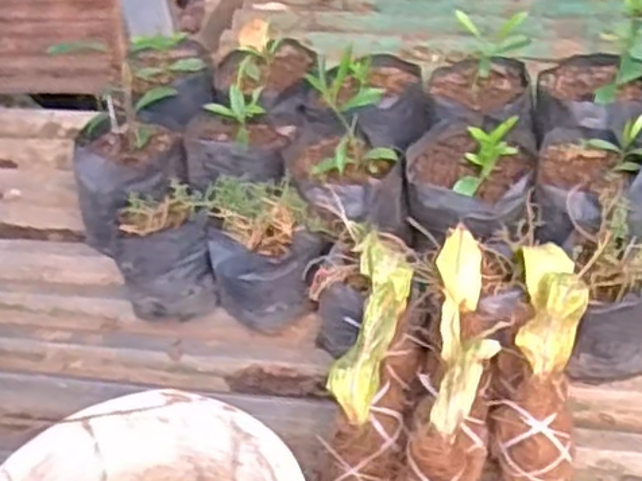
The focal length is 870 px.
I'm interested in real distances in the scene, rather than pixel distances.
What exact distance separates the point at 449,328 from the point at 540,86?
0.407m

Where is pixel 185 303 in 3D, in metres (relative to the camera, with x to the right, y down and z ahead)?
(-0.158, 0.074, 1.028)

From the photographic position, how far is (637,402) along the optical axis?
0.903 m

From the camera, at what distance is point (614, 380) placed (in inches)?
36.34

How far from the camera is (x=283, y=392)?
3.203 ft

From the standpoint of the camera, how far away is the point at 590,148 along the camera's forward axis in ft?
3.325

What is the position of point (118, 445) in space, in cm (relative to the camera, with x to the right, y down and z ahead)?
(-17.9, 18.2, 77.7)

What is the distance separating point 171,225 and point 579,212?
47.3 centimetres

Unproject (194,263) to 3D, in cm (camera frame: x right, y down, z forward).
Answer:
(-14.4, 2.7, 101.3)

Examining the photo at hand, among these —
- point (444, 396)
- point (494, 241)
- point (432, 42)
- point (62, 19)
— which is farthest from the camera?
point (62, 19)

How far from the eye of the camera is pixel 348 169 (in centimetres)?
103.0

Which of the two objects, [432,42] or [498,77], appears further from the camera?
[432,42]

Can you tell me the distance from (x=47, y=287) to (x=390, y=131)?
0.491 metres

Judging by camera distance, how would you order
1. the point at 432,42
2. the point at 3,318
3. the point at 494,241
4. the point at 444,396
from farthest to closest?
the point at 432,42
the point at 3,318
the point at 494,241
the point at 444,396

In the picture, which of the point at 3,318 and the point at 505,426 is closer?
the point at 505,426

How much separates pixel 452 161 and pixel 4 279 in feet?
2.013

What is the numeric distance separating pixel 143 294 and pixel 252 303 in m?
0.132

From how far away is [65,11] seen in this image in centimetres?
181.6

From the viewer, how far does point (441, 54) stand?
1465 mm

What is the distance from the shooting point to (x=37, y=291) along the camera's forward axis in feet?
3.797

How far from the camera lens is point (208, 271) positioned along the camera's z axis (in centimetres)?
101.6

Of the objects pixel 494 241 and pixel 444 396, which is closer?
pixel 444 396

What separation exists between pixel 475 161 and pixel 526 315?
240 mm
